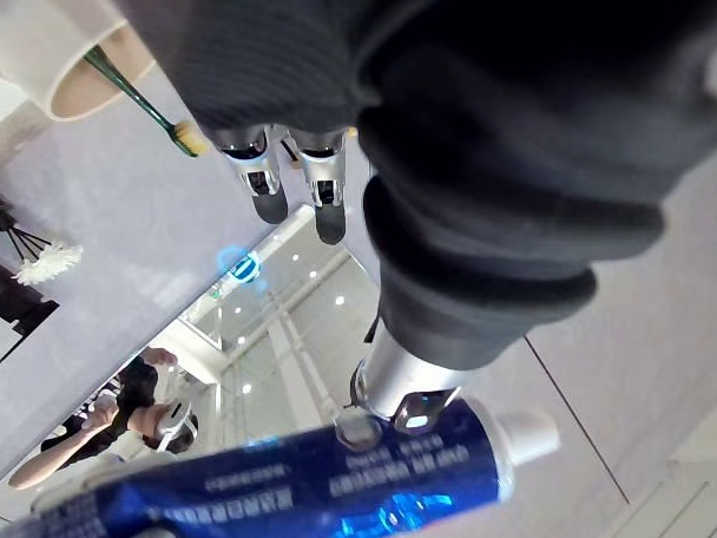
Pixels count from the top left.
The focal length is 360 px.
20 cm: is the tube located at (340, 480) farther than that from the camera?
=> No.
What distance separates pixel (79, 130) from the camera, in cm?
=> The range from the camera to pixel (79, 130) is 49.9 cm.
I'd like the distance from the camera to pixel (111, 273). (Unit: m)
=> The z-distance from the camera to pixel (111, 273) is 0.554 m.
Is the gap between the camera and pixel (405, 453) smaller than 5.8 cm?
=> No.
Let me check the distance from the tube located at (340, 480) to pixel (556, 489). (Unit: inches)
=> The direct distance between the tube located at (340, 480) and pixel (556, 489) works out to 32.2 in.
